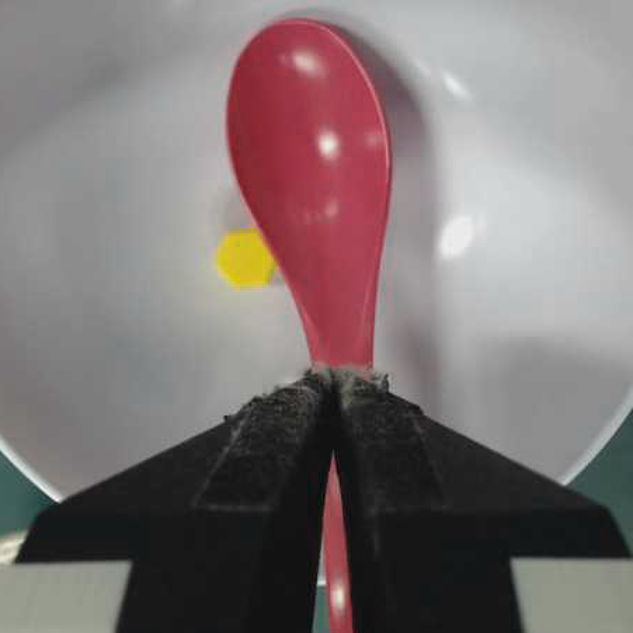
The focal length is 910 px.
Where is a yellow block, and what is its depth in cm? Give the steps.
Pixel: (243, 258)
Edge pixels: (230, 232), (257, 286)
Size in the image = √((257 − 230)² + (286 − 232)²) = 60 px
Real size ≈ 1.4 cm
Depth = focal length × real size ÷ size in the image = 910 × 1.4 ÷ 60 = 21.2 cm
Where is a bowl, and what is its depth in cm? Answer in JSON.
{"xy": [563, 281], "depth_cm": 19.3}
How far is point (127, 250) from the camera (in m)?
0.21
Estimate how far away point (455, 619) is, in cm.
7.2
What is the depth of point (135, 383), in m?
0.20
